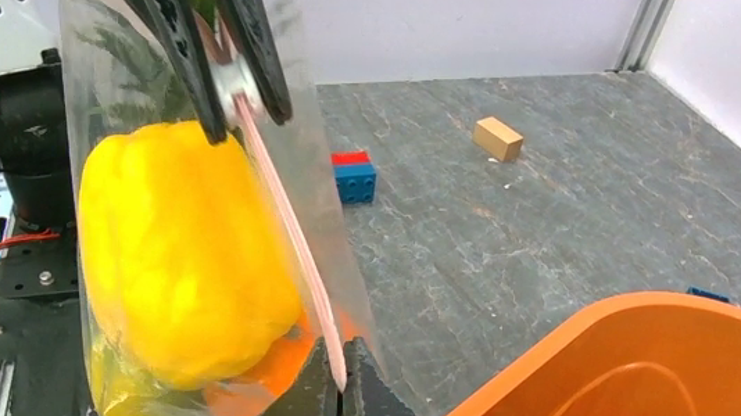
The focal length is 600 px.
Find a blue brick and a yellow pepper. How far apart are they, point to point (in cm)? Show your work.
Blue brick: pixel (353, 175), depth ≈ 55.3 cm
Yellow pepper: pixel (193, 296), depth ≈ 18.4 cm
Gap across the image ≈ 11.4 cm
Depth gap = 55.3 - 18.4 = 36.9 cm
Distance = sqrt(gap across the image^2 + depth gap^2) = sqrt(11.4^2 + 36.9^2) = 38.6 cm
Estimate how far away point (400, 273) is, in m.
0.510
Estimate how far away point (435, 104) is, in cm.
72.5
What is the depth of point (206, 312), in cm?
18.4
